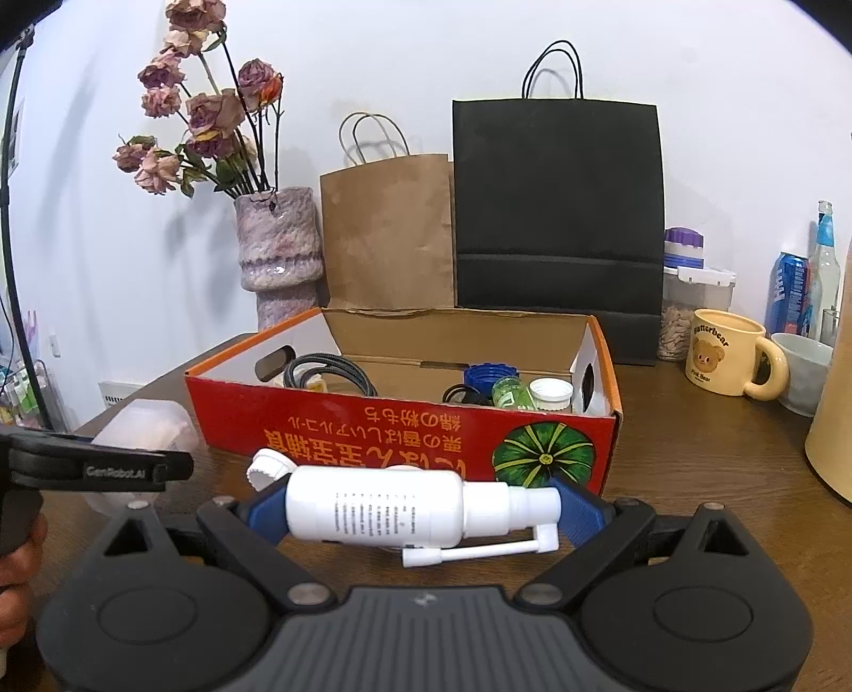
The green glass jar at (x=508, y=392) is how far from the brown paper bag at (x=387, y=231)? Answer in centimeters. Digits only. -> 31.3
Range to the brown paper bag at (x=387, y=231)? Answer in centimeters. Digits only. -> 51.1
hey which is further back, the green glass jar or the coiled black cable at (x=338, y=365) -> coiled black cable
